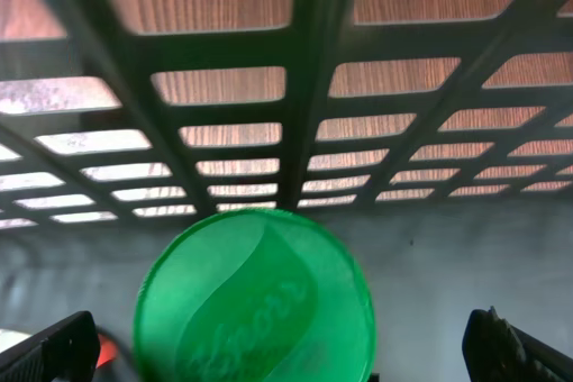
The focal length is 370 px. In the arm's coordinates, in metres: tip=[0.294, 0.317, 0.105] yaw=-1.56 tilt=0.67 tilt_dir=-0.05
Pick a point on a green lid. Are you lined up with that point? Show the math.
Green lid: at (255, 335)
Where the gripper would land if it went straight down: (278, 329)
Offset right in the image: about -0.006 m
Offset up in the image: about -0.001 m
Image right, in the arm's axes = (cos(yaw), sin(yaw)) = (cos(-1.56), sin(-1.56)) = (0.011, -1.000)
Image up, in the arm's axes = (-sin(yaw), cos(yaw)) = (1.000, 0.011)
Move = offset right * image right + offset up * image up = -0.006 * (0.011, -1.000) + (-0.001) * (1.000, 0.011) = (-0.001, 0.006) m
New position = tip + move = (0.294, 0.317) + (-0.001, 0.006) = (0.293, 0.323) m
Length of the move = sqrt((-0.001)^2 + 0.006^2) = 0.006 m
Lined up (within 0.02 m)? 0.006 < 0.02, so yes
